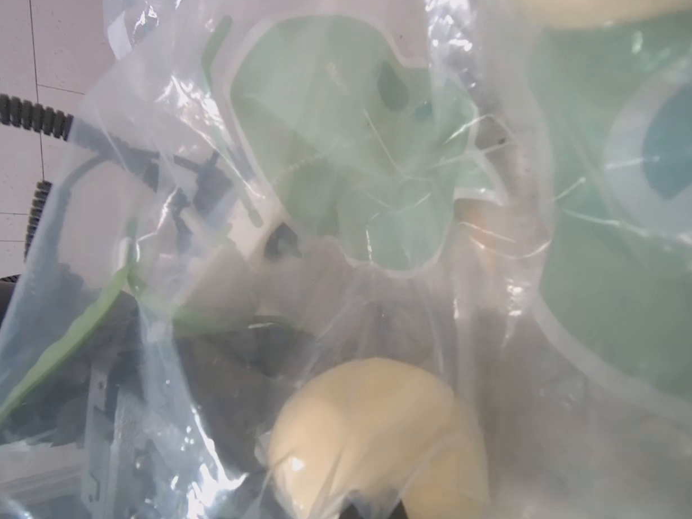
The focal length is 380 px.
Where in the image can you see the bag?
(208, 443)

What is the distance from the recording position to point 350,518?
75 mm

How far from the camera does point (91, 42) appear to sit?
64.3 cm

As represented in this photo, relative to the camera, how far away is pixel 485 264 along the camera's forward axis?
0.360 feet

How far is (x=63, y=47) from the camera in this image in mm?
626

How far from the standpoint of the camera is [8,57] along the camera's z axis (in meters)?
0.595
